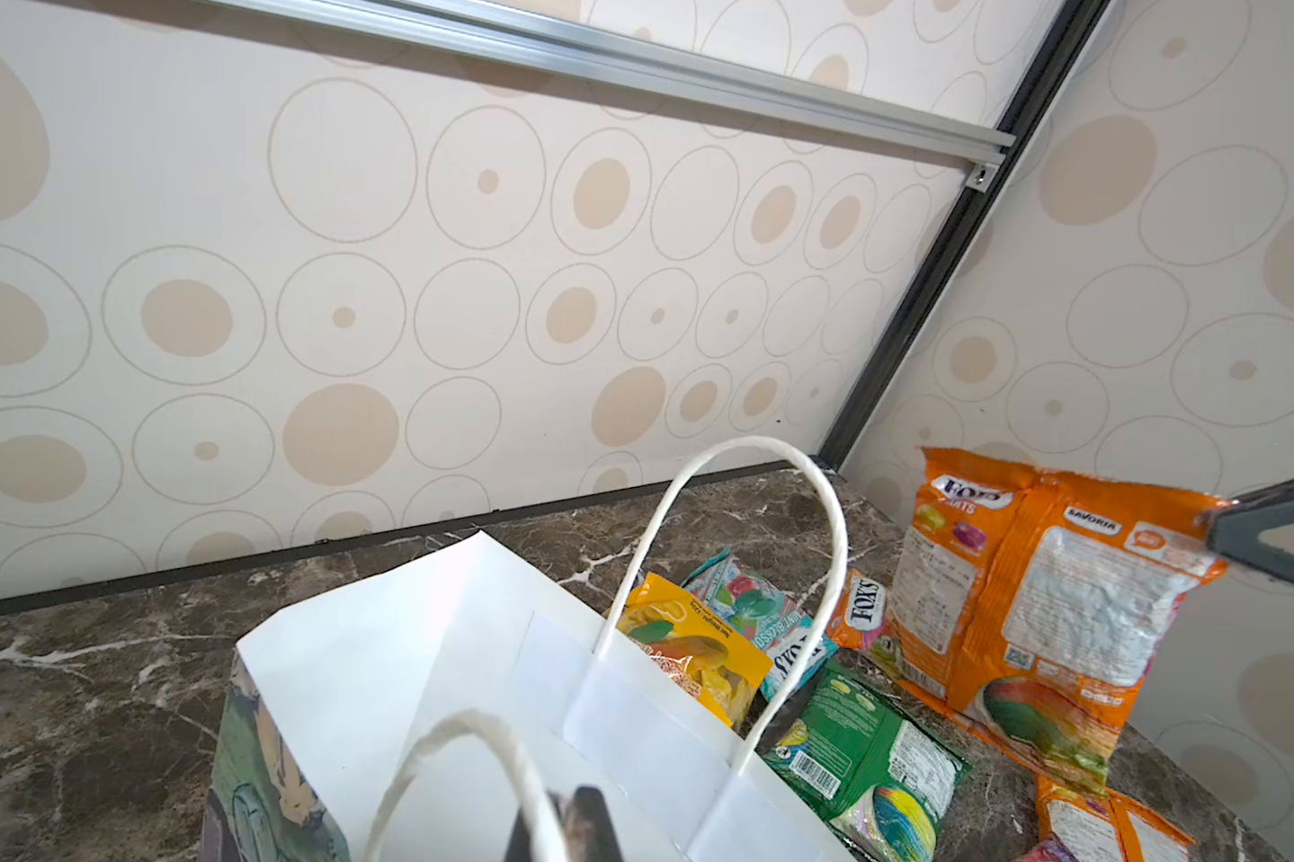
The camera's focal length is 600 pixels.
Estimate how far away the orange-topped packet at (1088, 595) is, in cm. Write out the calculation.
True size ≈ 13.7 cm
Edge pixels: (1004, 747), (1149, 485)
Size in pixels = √((1149 - 1004)² + (747 - 485)²) = 299 px
Distance from the camera = focal length × true size / size in pixels = 600 × 13.7 / 299 = 27.5 cm
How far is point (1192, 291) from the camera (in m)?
0.616
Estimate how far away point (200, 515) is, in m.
0.541
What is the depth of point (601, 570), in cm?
64.9
